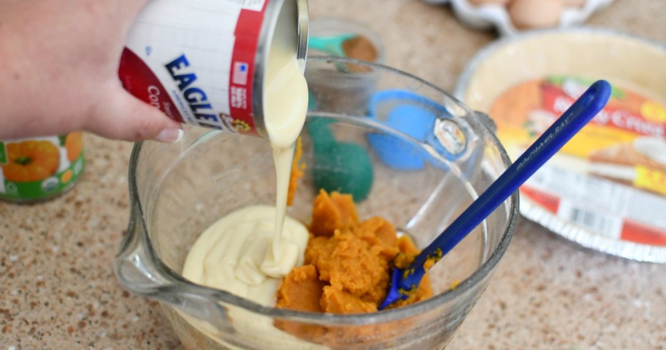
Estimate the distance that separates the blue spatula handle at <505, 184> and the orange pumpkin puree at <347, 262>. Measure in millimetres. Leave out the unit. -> 108
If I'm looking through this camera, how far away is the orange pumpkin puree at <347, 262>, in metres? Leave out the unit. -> 0.581
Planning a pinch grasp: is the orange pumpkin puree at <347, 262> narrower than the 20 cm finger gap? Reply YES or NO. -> YES
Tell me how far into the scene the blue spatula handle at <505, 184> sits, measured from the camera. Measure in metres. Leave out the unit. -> 0.532
